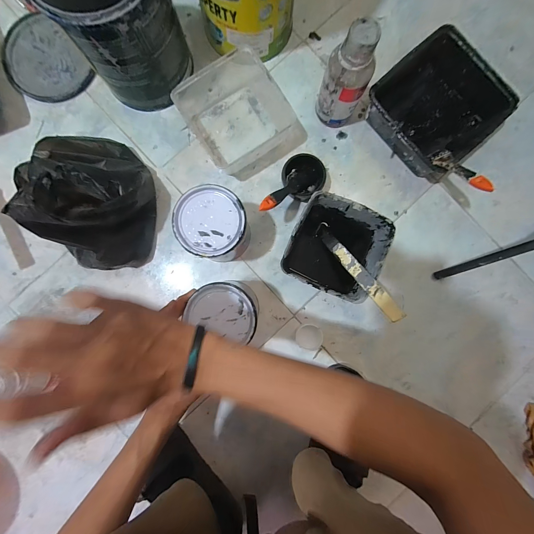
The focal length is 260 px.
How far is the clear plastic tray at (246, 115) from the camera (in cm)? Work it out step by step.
Edges: (207, 65), (272, 163)
Real span ≈ 22.3 cm
Apparent span = √((272 − 207)² + (163 − 65)²) = 118 px
Depth = focal length × real span / apparent span = 260 × 22.3 / 118 = 49.1 cm
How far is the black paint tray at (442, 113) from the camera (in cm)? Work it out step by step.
Edges: (390, 148), (485, 61)
Real span ≈ 24.6 cm
Apparent span = √((485 − 390)² + (148 − 61)²) = 129 px
Depth = focal length × real span / apparent span = 260 × 24.6 / 129 = 49.6 cm
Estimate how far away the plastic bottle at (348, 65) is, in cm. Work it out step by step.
Edges: (374, 19), (322, 123)
Real span ≈ 19.7 cm
Apparent span = √((374 − 322)² + (123 − 19)²) = 116 px
Depth = focal length × real span / apparent span = 260 × 19.7 / 116 = 44.2 cm
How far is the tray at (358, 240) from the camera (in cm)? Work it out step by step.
Edges: (292, 231), (382, 268)
Real span ≈ 17.9 cm
Apparent span = √((382 − 292)² + (268 − 231)²) = 97 px
Depth = focal length × real span / apparent span = 260 × 17.9 / 97 = 48.0 cm
